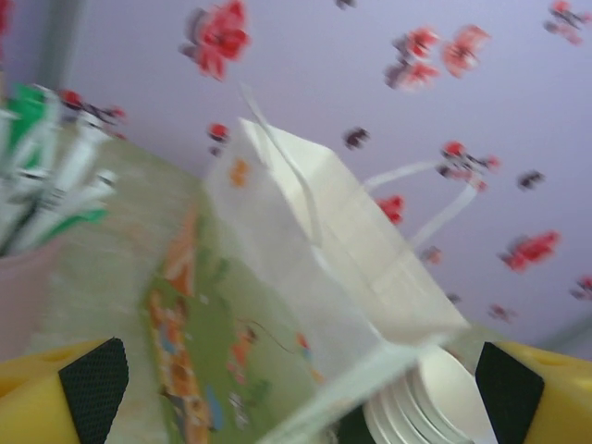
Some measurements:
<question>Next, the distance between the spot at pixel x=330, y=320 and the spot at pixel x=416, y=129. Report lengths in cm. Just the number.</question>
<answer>48.9</answer>
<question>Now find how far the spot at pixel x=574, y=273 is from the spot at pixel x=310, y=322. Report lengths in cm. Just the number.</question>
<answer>82.0</answer>
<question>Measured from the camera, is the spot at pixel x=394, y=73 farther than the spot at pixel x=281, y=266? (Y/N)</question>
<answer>Y.</answer>
